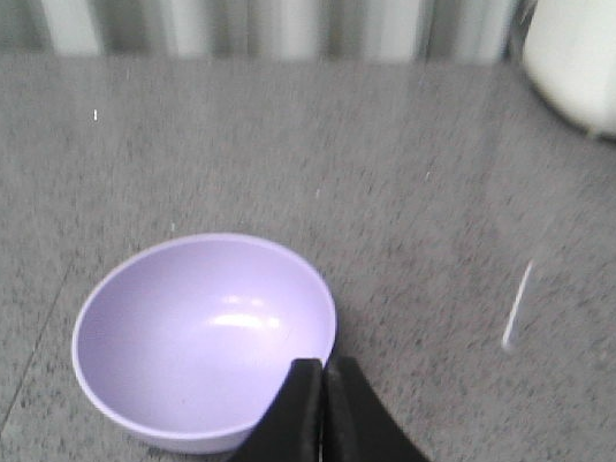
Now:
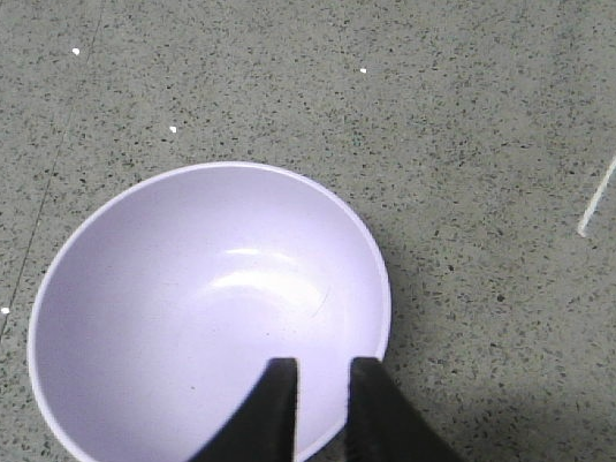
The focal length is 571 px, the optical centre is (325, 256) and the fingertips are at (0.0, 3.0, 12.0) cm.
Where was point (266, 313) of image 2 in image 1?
[243, 349]
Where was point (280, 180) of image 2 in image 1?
[259, 248]
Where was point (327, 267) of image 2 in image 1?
[291, 312]
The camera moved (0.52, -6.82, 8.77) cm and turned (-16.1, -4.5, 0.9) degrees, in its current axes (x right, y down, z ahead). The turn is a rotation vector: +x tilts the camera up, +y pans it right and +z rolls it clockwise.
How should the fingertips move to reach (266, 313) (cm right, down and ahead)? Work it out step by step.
Match in image 1: (243, 349)
Lens distortion: small
Without the rotation = (243, 349) rotated by (16.1, 4.5, -0.9) degrees = (289, 188)
Shift in y = 188 - 313 = -125 px
Pixels from centre = 188 - 256 = -68 px
Depth = (focal length × move down - pixels from centre × move ahead) / shift = (571 × (-6.82) - (-68) × 8.77) / (-125) = (-3894.22 - (-596.36)) / (-125) = -3297.86 / (-125) = 26.4 cm
Right of the camera = (x - centre x) × depth / focal length = (266 - 325) × 26.4 / 571 = -2.7 cm
Down from the camera = (y - centre y) × depth / focal length = (313 - 256) × 26.4 / 571 = 2.6 cm
Offset = (right, down, depth) - fingertips = (-2.7, 2.6, 26.4) - (0.0, 3.0, 12.0) = (-2.7, -0.4, 14.4) cm
Between the fingers? no
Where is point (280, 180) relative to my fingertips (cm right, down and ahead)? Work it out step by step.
Match in image 1: (259, 248)
Lens distortion: small
Without the rotation = (259, 248) rotated by (16.1, 4.5, -0.9) degrees = (301, 84)
Shift in y = 84 - 180 = -96 px
Pixels from centre = 84 - 256 = -172 px
Depth = (focal length × move down - pixels from centre × move ahead) / shift = (571 × (-6.82) - (-172) × 8.77) / (-96) = (-3894.22 - (-1508.44)) / (-96) = -2385.78 / (-96) = 24.9 cm
Right of the camera = (x - centre x) × depth / focal length = (280 - 325) × 24.9 / 571 = -2.0 cm
Down from the camera = (y - centre y) × depth / focal length = (180 - 256) × 24.9 / 571 = -3.3 cm
Offset = (right, down, depth) - fingertips = (-2.0, -3.3, 24.9) - (0.0, 3.0, 12.0) = (-2.0, -6.3, 12.9) cm
Between the fingers? no
